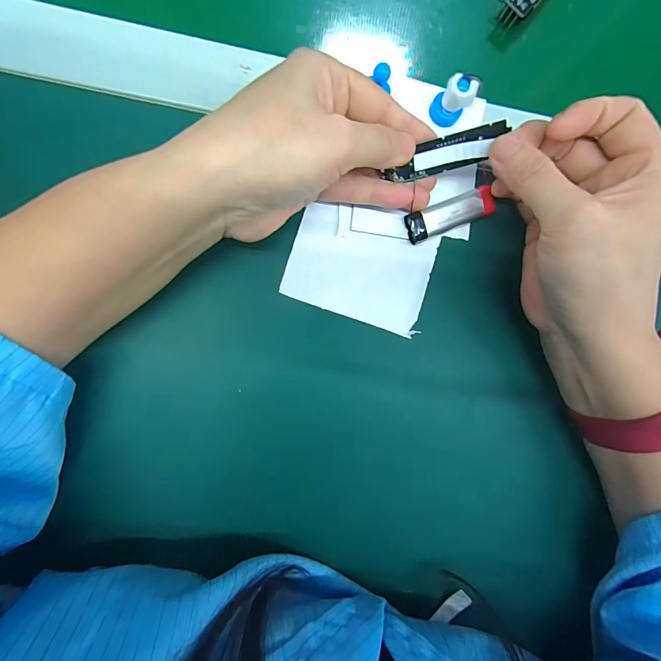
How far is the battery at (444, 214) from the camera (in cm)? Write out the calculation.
Opposite edges: (407, 231), (493, 198)
Physical size ≈ 5.3 cm
Size in the image = √((493 − 407)² + (231 − 198)²) = 92 px
Focal length ≈ 360 px
Depth = focal length × physical size / size in the image = 360 × 5.3 / 92 = 20.7 cm
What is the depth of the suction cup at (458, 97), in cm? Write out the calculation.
Opposite edges: (473, 75), (434, 124)
Physical size ≈ 3.5 cm
Size in the image = √((473 − 434)² + (124 − 75)²) = 63 px
Depth = focal length × physical size / size in the image = 360 × 3.5 / 63 = 20.0 cm
